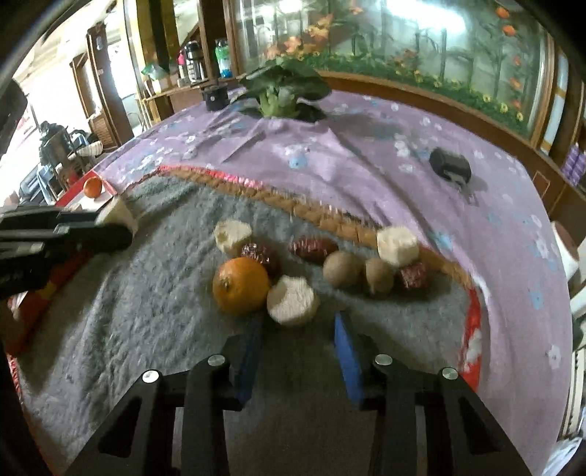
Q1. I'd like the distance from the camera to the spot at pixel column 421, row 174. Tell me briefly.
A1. Close to 22.4 cm.

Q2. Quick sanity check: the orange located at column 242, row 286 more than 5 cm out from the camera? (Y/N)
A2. Y

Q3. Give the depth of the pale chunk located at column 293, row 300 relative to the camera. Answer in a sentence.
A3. It's 11.8 cm away.

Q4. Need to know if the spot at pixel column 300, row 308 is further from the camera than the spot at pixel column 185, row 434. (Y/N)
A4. Y

